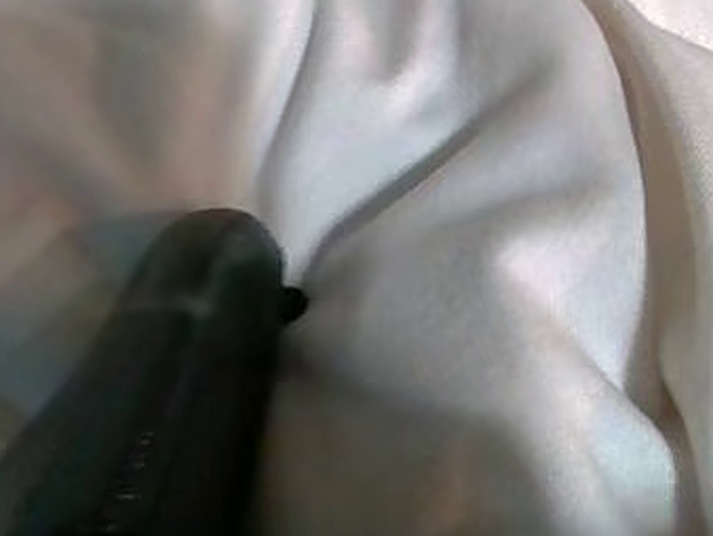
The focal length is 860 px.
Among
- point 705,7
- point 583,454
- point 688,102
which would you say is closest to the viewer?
point 583,454

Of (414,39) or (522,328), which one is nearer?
(522,328)

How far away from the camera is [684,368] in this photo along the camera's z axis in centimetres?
7.8

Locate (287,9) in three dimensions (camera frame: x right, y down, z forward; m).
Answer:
(-0.009, -0.035, 0.115)

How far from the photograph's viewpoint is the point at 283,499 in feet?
0.262

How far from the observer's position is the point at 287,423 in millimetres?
85

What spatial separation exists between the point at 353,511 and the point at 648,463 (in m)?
0.025

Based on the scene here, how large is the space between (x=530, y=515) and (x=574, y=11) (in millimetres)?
67

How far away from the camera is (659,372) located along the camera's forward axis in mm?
80

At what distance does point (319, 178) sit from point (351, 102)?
1.1 centimetres

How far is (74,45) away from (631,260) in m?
0.081

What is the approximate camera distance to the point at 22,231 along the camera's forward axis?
103 mm

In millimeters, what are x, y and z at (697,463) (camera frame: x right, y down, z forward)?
(30, 17, 74)

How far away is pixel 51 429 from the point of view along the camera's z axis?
0.217 feet

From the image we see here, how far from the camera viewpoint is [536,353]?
0.074 meters

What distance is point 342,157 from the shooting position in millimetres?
103

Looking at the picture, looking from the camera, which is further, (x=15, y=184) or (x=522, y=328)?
(x=15, y=184)

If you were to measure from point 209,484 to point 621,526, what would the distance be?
3.3 centimetres

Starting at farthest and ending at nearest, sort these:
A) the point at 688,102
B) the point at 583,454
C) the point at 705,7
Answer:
1. the point at 705,7
2. the point at 688,102
3. the point at 583,454

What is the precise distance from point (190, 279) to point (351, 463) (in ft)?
0.074

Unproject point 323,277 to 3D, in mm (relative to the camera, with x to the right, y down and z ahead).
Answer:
(-4, 1, 95)

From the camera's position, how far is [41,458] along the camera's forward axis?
0.064 metres

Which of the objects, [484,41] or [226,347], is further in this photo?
[484,41]
